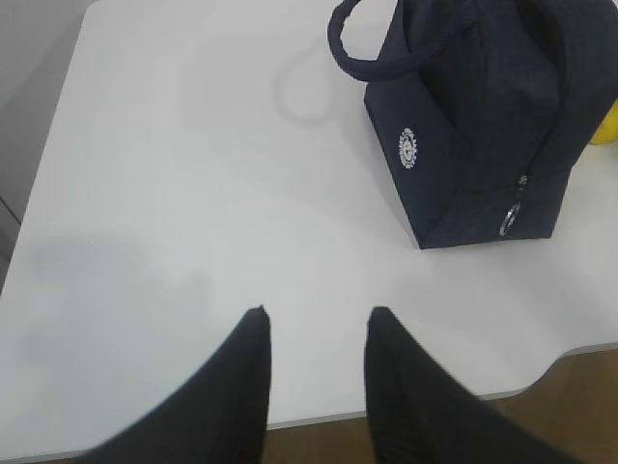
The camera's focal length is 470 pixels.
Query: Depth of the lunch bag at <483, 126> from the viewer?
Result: 0.327 m from the camera.
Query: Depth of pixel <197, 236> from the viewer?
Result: 0.434 m from the camera.
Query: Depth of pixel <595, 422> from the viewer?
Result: 0.342 m from the camera.
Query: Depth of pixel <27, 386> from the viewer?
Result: 0.351 m from the camera.
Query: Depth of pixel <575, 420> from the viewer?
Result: 0.343 m from the camera.
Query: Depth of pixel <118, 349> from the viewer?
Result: 0.370 m from the camera.
